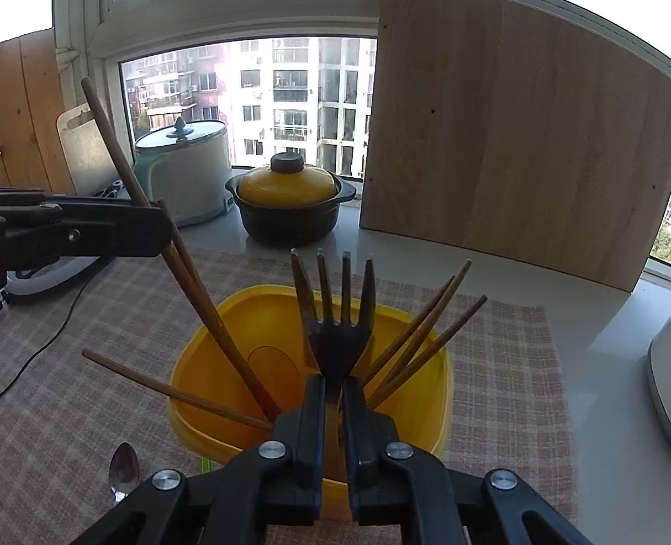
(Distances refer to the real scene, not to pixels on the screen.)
**What distance is there between the spot at x=69, y=185 and the spot at x=237, y=47? No need to be exact. Say it as you would aloud.**
Forty-six centimetres

**What distance is there between the spot at x=131, y=222 and the spot at x=320, y=393? No need to be exact. Say it as you would aloud.**
Nine centimetres

**What distance is there between the spot at x=328, y=12 and the spot at x=424, y=189? No need to be exact. Say it as you would aloud.**
Thirty-three centimetres

**Distance of the spot at x=328, y=12 from camera < 24 centimetres? Reply YES or NO.**
NO

**what is distance of the spot at x=167, y=421 to the camera
No need to be exact. Say it as you would aloud.**
Twenty-seven centimetres

**Distance from camera: which is greater, the spot at x=69, y=185 or the spot at x=320, y=393?**
The spot at x=69, y=185

